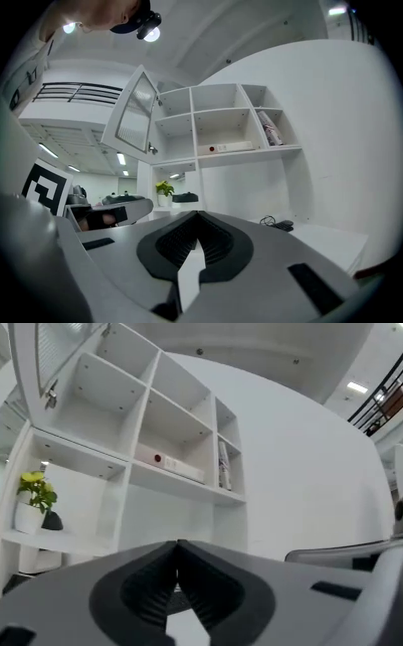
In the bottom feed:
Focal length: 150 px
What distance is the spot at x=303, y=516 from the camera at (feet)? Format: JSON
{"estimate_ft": 3.7}
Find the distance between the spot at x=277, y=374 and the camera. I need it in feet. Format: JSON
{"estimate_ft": 13.9}
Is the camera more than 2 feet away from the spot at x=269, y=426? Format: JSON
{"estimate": true}
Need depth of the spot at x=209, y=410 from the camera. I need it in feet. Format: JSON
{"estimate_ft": 2.8}
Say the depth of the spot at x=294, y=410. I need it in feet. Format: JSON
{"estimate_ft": 4.8}
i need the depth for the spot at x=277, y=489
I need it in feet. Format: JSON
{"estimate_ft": 3.8}
